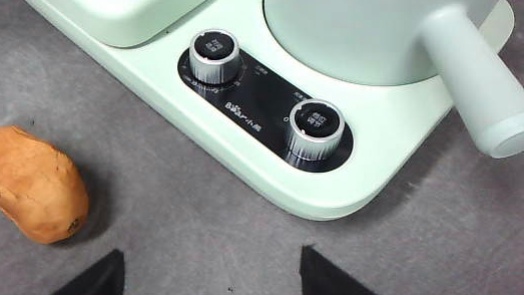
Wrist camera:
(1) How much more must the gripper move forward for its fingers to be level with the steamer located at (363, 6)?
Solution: I'd say 16.3 cm.
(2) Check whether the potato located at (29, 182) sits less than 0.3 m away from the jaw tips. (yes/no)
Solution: yes
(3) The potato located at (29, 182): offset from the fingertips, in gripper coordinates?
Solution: In the tool frame, the offset from the fingertips to the potato located at (29, 182) is 11.2 cm to the left, 4.4 cm down and 14.9 cm forward.
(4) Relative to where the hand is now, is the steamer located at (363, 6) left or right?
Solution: Hmm, right.
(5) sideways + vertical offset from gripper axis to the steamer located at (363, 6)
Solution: It's 8.5 cm to the right and 5.8 cm up in the gripper's frame.
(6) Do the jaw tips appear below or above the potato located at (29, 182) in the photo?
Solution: The jaw tips appear below the potato located at (29, 182) in the photo.
